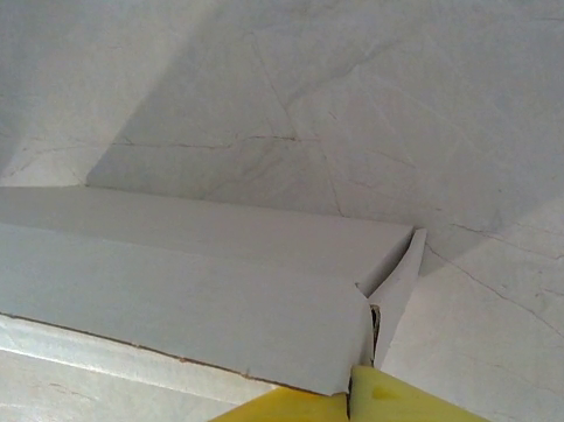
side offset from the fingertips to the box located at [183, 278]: left by 0.037 meters
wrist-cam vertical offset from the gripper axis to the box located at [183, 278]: up by 0.015 meters
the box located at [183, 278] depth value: 0.104 meters
